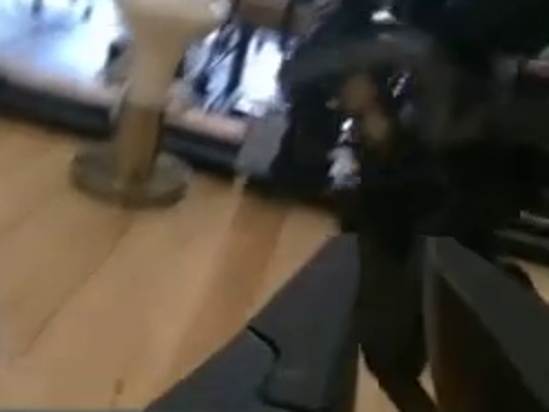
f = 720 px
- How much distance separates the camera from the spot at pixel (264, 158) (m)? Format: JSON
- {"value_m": 0.71}
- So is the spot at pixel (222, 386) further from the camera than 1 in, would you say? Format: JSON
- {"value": true}
